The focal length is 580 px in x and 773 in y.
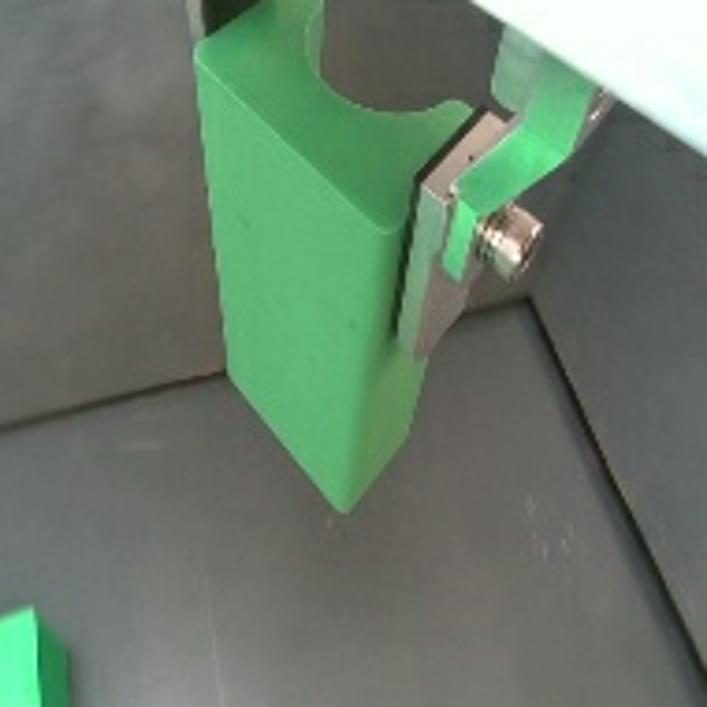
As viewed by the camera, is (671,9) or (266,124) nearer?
(671,9)

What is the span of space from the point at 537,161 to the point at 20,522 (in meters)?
0.34

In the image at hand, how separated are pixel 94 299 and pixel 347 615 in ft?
0.68

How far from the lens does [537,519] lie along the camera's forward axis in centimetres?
36.4

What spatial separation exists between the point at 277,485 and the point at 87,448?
12.1 cm

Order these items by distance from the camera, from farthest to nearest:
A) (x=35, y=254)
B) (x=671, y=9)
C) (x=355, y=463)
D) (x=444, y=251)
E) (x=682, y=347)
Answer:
(x=682, y=347), (x=35, y=254), (x=355, y=463), (x=444, y=251), (x=671, y=9)

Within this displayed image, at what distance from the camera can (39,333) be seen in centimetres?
34.0

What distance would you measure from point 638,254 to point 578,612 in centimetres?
17.3

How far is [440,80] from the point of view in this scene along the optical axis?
1.254ft

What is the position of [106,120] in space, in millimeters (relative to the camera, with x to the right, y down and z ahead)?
(-147, -104, 330)

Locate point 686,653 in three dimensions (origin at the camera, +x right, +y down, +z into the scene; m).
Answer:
(0.181, 0.123, 0.338)

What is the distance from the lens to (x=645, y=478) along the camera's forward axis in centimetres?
36.0

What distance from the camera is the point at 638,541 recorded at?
1.196 ft

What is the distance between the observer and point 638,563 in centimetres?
35.8

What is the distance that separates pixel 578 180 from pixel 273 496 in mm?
270

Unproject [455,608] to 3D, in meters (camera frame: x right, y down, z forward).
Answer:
(0.057, 0.107, 0.335)

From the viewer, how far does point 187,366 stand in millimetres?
369

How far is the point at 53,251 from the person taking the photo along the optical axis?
33.4 cm

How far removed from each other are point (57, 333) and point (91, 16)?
143 mm

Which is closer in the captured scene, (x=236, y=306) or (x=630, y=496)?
(x=236, y=306)

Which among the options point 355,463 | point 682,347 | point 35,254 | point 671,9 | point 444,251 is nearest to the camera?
point 671,9

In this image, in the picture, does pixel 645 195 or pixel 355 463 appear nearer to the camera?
pixel 355 463

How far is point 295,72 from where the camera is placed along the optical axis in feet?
0.41
